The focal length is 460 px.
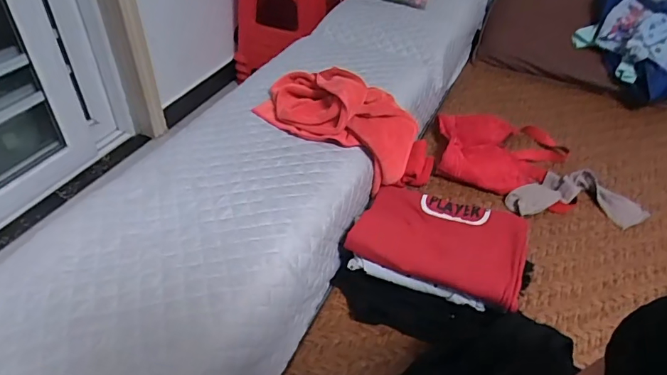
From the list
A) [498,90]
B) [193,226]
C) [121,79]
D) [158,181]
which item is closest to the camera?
[193,226]

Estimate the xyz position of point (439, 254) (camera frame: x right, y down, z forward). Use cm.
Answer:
(15.0, 9.6, 65.9)

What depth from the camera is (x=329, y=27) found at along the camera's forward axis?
1.108 m

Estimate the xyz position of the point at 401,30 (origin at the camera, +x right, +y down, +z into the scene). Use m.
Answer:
(0.158, -0.365, 1.080)

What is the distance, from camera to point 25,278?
51.9cm

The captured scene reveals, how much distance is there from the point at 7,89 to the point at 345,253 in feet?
3.613

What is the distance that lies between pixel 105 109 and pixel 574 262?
1478 mm

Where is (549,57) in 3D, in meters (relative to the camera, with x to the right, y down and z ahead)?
(0.604, -0.365, 1.297)

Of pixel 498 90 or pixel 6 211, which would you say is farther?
pixel 6 211

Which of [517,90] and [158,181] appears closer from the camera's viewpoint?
[158,181]

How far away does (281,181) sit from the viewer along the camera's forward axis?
0.669m

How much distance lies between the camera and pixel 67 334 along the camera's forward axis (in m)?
0.473

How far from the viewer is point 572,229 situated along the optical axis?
85.3 cm

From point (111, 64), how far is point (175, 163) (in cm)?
100.2

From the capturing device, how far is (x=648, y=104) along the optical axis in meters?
1.178

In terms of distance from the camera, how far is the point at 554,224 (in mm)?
856

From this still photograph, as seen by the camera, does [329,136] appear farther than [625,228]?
No

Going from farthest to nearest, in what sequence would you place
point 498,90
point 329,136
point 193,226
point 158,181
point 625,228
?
point 498,90 → point 625,228 → point 329,136 → point 158,181 → point 193,226

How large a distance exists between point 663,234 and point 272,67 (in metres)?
0.788

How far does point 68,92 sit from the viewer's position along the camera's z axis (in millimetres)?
1378

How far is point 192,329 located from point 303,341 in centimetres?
21.4

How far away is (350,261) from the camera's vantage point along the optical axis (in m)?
0.711

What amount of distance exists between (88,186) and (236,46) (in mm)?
754
